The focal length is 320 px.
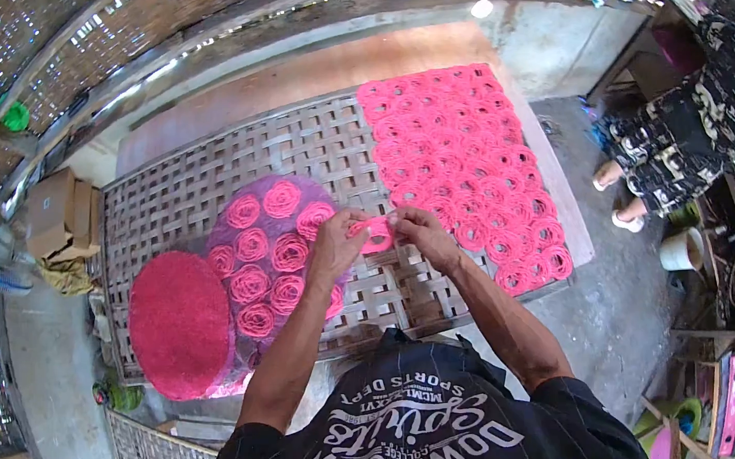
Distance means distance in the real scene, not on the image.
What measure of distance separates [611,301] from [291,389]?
145.7 centimetres

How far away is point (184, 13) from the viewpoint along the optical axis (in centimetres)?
59.9

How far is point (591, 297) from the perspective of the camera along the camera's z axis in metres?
1.151

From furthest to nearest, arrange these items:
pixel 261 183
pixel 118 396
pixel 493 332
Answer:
1. pixel 118 396
2. pixel 261 183
3. pixel 493 332

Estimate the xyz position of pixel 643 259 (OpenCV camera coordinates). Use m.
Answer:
(1.378, 0.141, 1.128)

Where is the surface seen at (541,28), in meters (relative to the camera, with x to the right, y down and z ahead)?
(0.633, -0.753, 0.866)

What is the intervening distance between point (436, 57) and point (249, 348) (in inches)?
33.05

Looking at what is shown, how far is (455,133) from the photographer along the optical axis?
2.180ft

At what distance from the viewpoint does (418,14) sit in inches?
30.12

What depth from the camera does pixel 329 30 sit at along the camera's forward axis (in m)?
0.743

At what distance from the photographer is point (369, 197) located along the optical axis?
650mm

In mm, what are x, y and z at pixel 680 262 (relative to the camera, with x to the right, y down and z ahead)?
(1525, 147, 965)

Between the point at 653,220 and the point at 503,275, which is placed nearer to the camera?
the point at 503,275

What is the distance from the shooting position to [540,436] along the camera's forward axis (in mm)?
197

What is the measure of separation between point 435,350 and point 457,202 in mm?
312

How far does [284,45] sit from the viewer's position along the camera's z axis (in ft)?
2.421

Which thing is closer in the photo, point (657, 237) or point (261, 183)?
point (261, 183)

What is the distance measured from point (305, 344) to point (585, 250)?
61.1 centimetres

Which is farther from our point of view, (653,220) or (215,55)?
(653,220)

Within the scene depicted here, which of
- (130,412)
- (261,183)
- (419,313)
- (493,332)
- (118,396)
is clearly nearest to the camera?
(493,332)

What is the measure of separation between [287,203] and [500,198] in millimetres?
451

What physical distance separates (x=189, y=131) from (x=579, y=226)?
3.253 feet

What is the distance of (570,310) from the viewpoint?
1163 millimetres
